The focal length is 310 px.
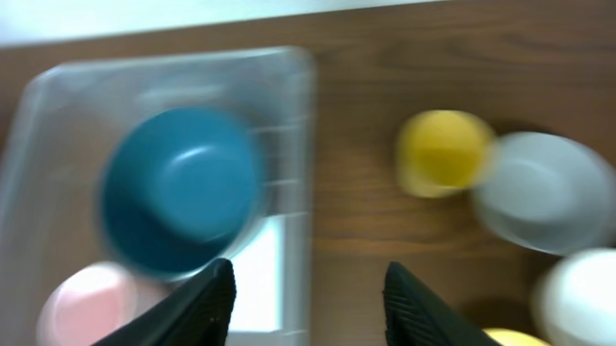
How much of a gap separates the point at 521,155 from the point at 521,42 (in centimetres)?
16.5

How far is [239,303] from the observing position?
0.342 metres

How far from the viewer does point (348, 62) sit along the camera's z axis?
16.81 inches

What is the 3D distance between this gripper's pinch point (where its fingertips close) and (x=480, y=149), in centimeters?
26.3

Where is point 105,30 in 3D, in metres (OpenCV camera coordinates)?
(-0.325, -0.230, 0.503)

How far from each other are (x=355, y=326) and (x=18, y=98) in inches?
23.60

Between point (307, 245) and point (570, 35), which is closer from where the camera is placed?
point (307, 245)

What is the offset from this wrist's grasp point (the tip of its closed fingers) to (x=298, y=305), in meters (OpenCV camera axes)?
(-0.007, 0.109, 0.240)

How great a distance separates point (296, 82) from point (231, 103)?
10.7 cm

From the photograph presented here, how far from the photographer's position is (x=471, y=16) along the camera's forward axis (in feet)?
1.388

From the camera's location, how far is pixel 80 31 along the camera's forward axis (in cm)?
50.7

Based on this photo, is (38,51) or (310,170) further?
(38,51)

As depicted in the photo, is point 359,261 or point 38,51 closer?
point 359,261

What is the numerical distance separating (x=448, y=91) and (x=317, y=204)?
0.716 feet

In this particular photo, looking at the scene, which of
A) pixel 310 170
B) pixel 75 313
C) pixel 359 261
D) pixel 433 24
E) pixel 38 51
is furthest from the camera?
pixel 38 51

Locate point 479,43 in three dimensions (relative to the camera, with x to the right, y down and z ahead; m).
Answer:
(0.230, -0.169, 0.408)

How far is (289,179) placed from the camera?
14.99 inches

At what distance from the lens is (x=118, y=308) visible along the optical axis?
27.7 cm

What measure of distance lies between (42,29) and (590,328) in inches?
32.53

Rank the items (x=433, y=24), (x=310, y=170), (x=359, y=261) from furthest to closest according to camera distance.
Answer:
(x=433, y=24) → (x=310, y=170) → (x=359, y=261)

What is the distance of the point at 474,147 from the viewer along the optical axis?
300 mm

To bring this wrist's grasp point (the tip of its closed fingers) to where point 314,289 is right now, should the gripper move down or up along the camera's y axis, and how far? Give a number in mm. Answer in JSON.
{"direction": "down", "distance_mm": 94}

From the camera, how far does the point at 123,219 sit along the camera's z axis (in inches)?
12.35

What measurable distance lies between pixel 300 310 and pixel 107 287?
187 millimetres

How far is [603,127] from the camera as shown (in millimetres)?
352

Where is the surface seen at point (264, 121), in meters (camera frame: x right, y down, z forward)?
(-0.052, -0.064, 0.398)

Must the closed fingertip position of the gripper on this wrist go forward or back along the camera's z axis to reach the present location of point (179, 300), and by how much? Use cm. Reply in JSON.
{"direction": "back", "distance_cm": 2.9}
